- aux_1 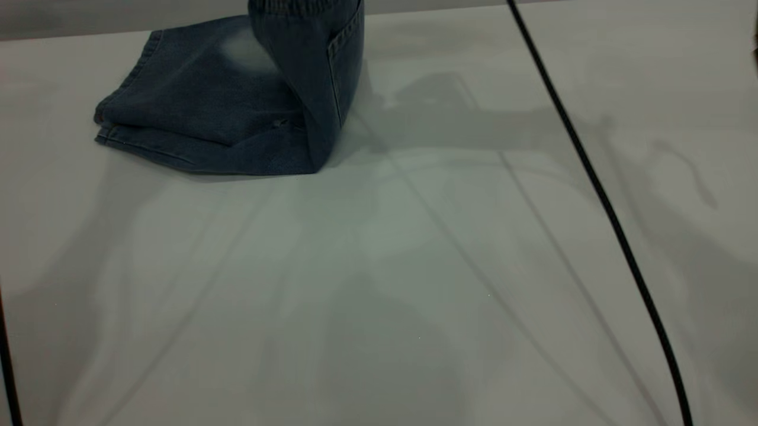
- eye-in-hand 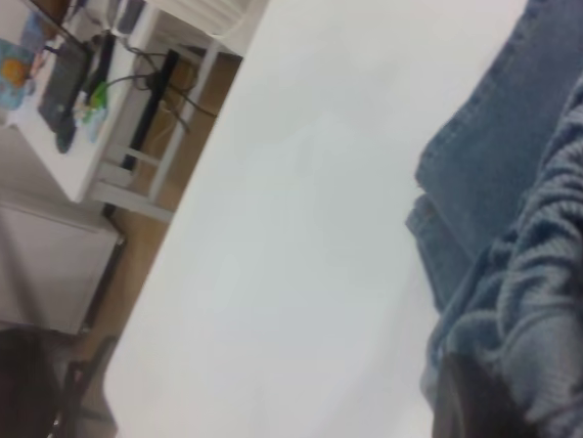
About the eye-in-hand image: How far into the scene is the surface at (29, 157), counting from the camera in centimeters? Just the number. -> 314
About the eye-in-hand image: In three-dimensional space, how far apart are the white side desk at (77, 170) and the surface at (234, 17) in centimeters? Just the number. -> 97
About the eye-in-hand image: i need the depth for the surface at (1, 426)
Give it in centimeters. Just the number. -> 237
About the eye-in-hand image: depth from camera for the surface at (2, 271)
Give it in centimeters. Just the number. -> 299
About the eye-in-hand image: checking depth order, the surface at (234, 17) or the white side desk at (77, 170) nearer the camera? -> surface at (234, 17)
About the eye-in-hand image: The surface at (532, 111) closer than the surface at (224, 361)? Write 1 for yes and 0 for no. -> 1
